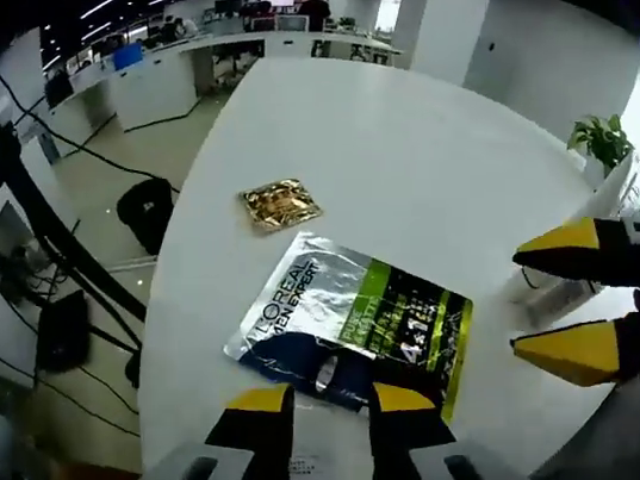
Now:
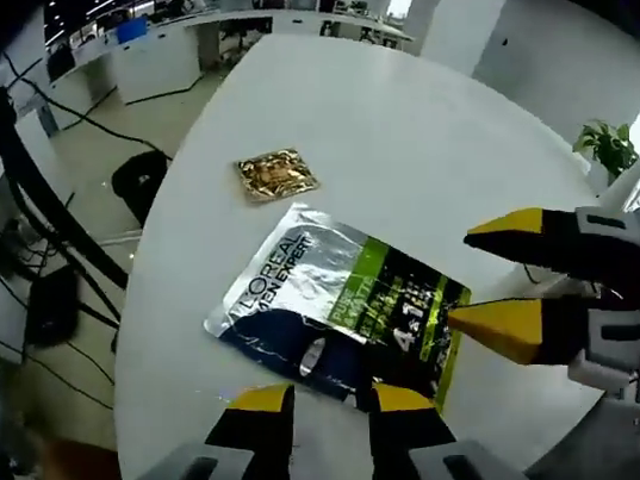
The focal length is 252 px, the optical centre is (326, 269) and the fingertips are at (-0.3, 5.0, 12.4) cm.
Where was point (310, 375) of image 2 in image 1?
[326, 390]
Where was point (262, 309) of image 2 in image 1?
[277, 332]
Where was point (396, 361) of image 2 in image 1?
[404, 372]
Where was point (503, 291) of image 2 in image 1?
[504, 299]
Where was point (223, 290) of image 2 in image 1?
[239, 316]
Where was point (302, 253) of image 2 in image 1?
[310, 278]
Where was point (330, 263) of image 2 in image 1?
[337, 286]
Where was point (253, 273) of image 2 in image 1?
[266, 300]
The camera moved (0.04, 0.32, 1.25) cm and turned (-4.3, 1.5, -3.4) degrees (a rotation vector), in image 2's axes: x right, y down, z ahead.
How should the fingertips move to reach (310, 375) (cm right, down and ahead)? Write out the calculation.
In image 1: (326, 390)
Lens distortion: small
With the camera's turn undone = (326, 390) rotated by (4.3, -1.5, 3.4) degrees = (313, 367)
Disparity in y = 367 - 375 = -8 px, too small to triangulate
Depth ≈ 13.5 cm
Right of the camera ≈ -0.9 cm
Down from the camera ≈ 6.0 cm
From the fingertips = (right, down, depth) - fingertips = (-0.9, 6.0, 13.5) - (-0.3, 5.0, 12.4) = (-0.6, 1.0, 1.1) cm
Between the fingers? maybe
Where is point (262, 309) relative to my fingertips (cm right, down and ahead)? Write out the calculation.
In image 1: (277, 332)
Lens distortion: small
With the camera's turn undone = (277, 332) rotated by (4.3, -1.5, 3.4) degrees = (268, 309)
Disparity in x = 268 - 262 = 6 px, too small to triangulate
Depth ≈ 15.2 cm
Right of the camera = (x - centre x) × depth / focal length = (262 - 326) × 15.2 / 252 = -3.9 cm
Down from the camera = (y - centre y) × depth / focal length = (309 - 269) × 15.2 / 252 = 2.4 cm
From the fingertips = (right, down, depth) - fingertips = (-3.9, 2.4, 15.2) - (-0.3, 5.0, 12.4) = (-3.6, -2.6, 2.8) cm
Between the fingers? no
